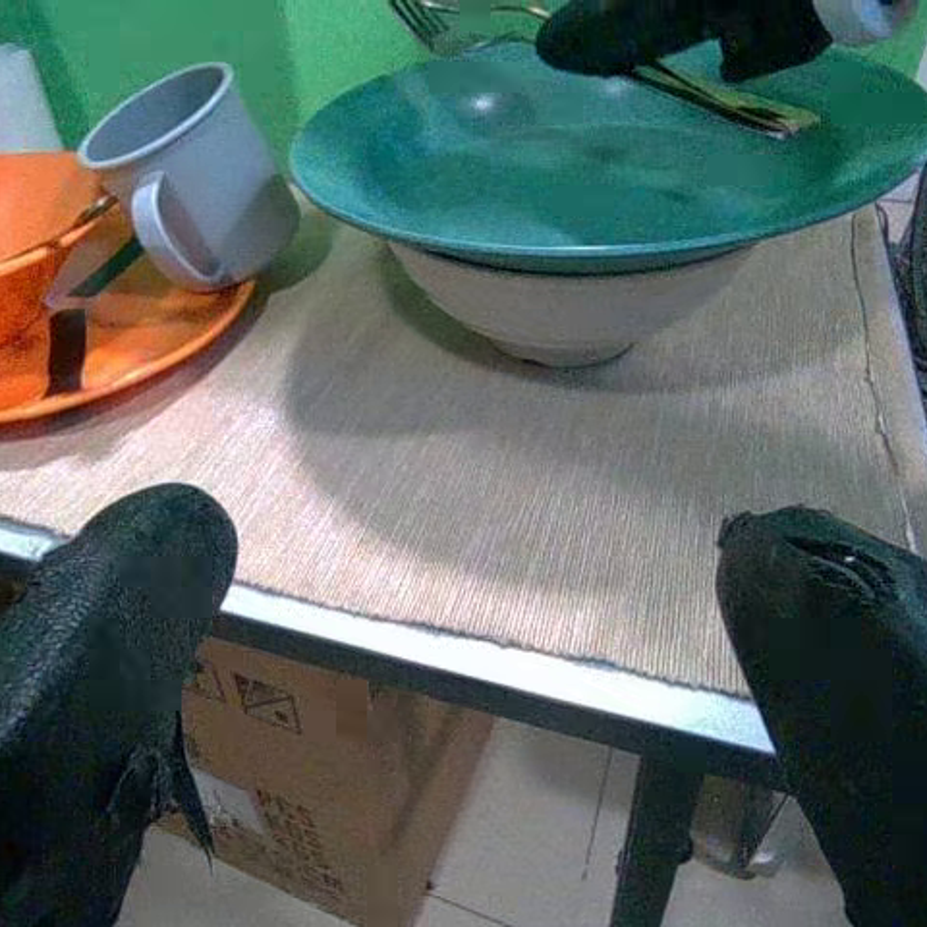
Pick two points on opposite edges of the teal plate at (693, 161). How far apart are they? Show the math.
Physical size ≈ 19.6 cm
Edge pixels: (292, 156), (922, 164)
Size in pixels = √((922 - 292)² + (164 - 156)²) = 630 px
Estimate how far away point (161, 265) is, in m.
0.31
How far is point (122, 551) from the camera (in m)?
0.07
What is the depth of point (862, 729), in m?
0.07
